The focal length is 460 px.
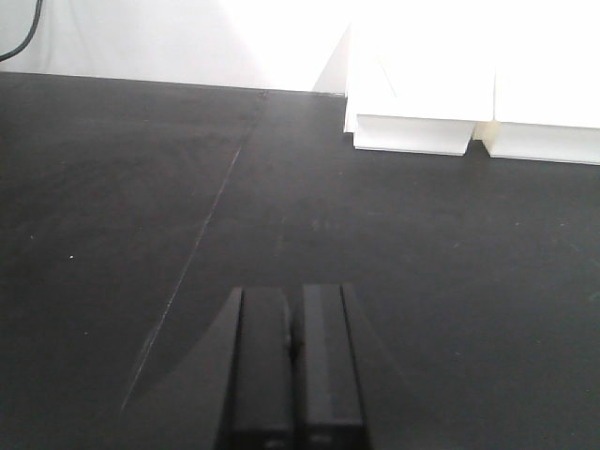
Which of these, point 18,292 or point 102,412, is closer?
point 102,412

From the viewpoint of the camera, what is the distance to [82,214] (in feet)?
1.369

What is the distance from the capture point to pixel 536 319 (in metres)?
0.328

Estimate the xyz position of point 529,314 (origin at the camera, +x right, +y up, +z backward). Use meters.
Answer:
(0.170, -0.079, -0.332)

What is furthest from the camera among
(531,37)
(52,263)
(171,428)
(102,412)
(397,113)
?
(531,37)

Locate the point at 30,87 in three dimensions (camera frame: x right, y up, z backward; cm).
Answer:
(-38.3, 17.2, -68.8)

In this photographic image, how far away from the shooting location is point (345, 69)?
0.714m

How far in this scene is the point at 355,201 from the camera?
0.452m

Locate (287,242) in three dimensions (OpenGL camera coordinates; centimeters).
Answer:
(-0.2, -3.3, -39.2)

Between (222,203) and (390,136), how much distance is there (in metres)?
0.218

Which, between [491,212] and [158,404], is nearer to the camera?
[158,404]

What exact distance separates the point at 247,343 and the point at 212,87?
0.677 metres

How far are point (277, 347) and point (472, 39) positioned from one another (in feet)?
2.091

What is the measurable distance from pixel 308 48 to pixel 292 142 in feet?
0.709

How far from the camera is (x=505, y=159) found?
0.535 metres

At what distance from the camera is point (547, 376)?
28.7 centimetres

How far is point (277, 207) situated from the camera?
43.8cm

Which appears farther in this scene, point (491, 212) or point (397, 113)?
point (397, 113)

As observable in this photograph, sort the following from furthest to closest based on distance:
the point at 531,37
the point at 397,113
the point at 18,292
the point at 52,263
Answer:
1. the point at 531,37
2. the point at 397,113
3. the point at 52,263
4. the point at 18,292

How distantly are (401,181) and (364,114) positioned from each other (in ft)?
0.287

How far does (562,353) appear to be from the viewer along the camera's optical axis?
0.996ft

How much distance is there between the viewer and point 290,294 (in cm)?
34.1

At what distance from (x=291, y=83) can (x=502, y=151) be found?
0.343m
